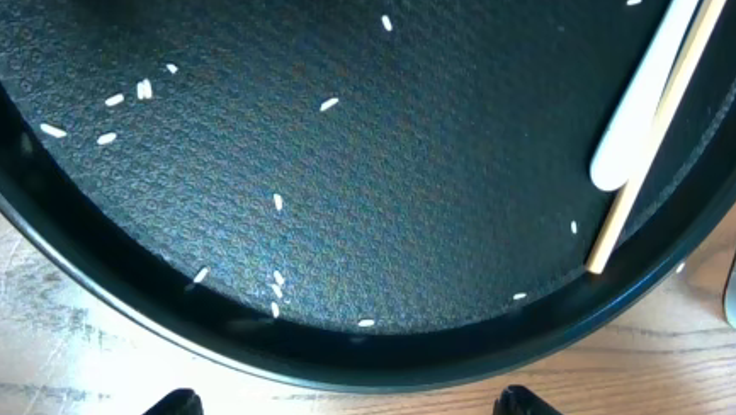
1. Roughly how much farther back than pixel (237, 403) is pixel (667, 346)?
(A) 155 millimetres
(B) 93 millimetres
(B)
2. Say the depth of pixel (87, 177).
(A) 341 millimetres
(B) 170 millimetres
(B)
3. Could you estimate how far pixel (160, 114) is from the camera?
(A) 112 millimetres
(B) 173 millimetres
(B)
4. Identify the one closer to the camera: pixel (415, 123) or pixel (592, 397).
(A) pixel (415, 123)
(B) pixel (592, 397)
(A)
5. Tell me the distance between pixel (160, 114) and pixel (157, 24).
27 millimetres
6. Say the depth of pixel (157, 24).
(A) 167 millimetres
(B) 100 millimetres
(A)
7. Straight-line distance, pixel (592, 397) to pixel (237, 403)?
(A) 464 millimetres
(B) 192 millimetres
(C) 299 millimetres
(B)
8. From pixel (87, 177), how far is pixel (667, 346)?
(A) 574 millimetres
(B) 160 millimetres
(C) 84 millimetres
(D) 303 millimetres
(D)
